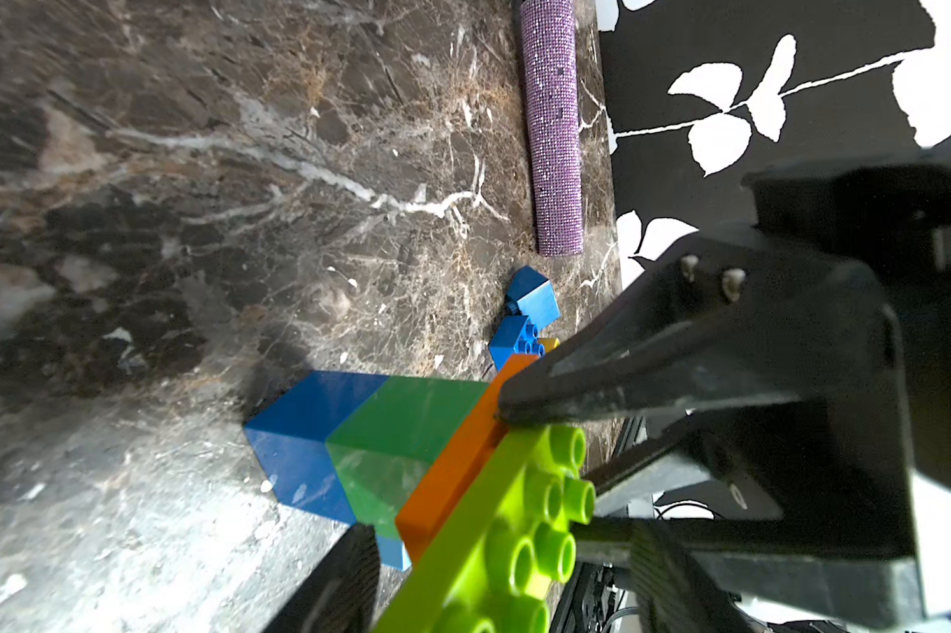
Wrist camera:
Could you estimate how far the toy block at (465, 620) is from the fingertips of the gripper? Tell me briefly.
Distance from the claw tips to the toy block at (465, 620) is estimated at 0.028 m.
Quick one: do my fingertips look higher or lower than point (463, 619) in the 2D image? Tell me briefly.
The fingertips are higher in the 2D image.
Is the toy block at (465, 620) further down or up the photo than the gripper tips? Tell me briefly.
In the photo, the toy block at (465, 620) appears further down.
